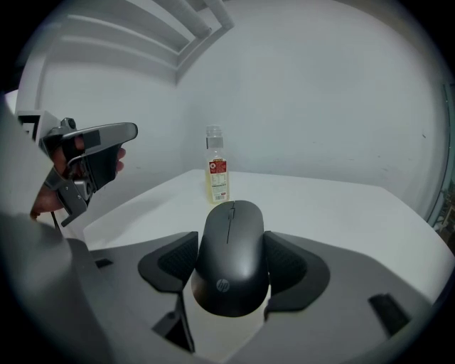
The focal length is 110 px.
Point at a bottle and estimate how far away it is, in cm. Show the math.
Location: (217, 175)
Edge pixels: (206, 165), (226, 163)
Span in pixels = √((226 − 206)² + (165 − 163)²) = 20 px
Physical span ≈ 4.7 cm
Distance from the camera = focal length × physical span / span in pixels = 110 × 4.7 / 20 = 25.9 cm
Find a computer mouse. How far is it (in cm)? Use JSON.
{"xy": [229, 281], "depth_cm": 5.6}
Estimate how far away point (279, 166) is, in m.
0.63
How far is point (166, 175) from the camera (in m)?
0.78
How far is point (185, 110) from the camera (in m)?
0.73
